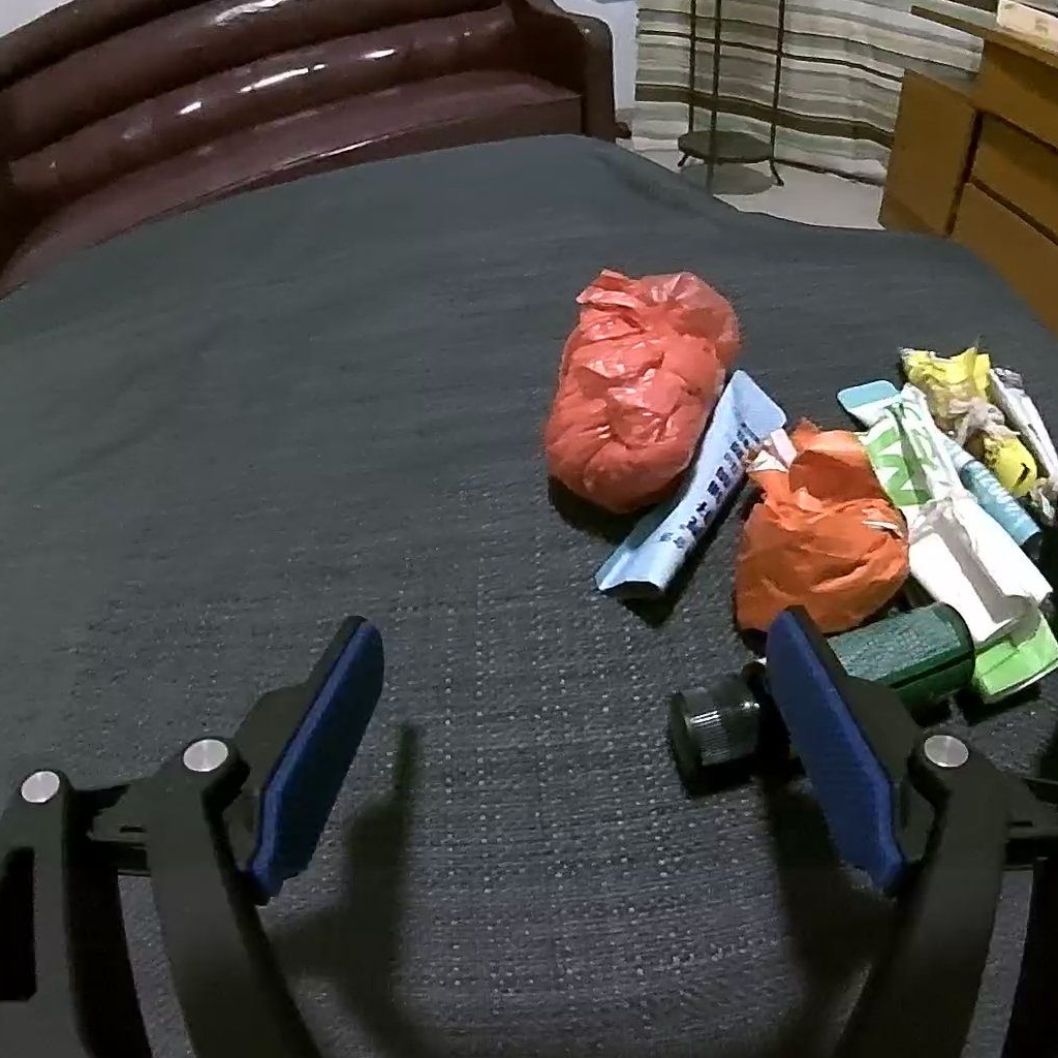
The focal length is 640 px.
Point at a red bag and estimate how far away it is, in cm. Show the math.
Pixel: (653, 348)
Edges: (563, 355), (708, 416)
Size in pixels = sqrt((708 - 563)**2 + (416 - 355)**2) = 157 px
Actual size ~ 4.1 cm
Depth = focal length * actual size / size in pixels = 640 * 4.1 / 157 = 16.7 cm
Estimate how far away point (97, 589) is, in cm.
15.1
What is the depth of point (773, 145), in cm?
166.2
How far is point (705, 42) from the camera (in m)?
1.573
